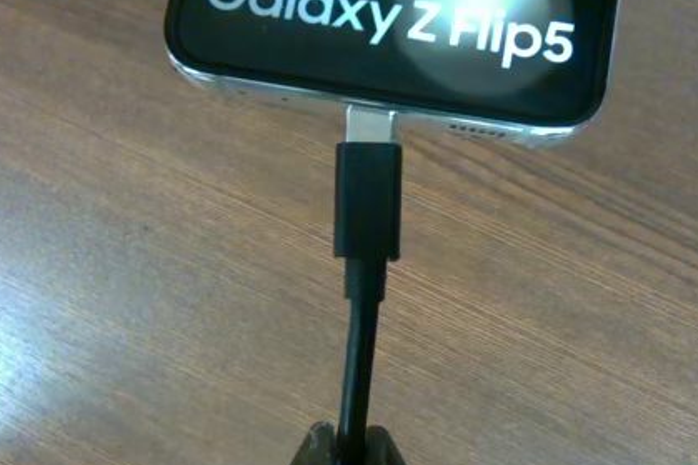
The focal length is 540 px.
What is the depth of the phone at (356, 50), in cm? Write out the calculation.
True span ≈ 7.0 cm
Opposite edges: (169, 50), (612, 50)
Apparent span = 612 − 169 = 443 px
Depth = focal length × true span / apparent span = 540 × 7.0 / 443 = 8.5 cm
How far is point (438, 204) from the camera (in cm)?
32.6
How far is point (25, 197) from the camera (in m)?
0.34
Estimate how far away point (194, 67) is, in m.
0.09
